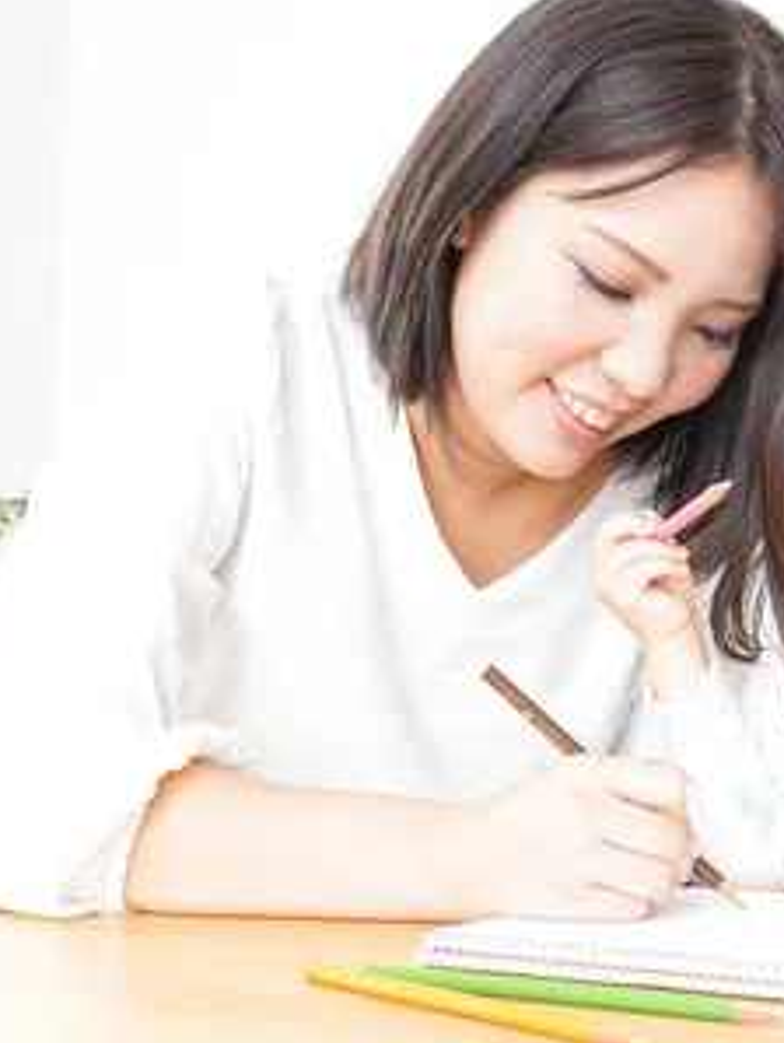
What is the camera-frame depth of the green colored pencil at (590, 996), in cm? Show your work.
Edges: (369, 973), (767, 1014)
Real size across the line of sight ≈ 14.4 cm
Apparent size = √((767 − 369)² + (1014 − 973)²) = 400 px
Focal length ≈ 2060 px
Depth = focal length × real size ÷ apparent size = 2060 × 14.4 ÷ 400 = 74.2 cm
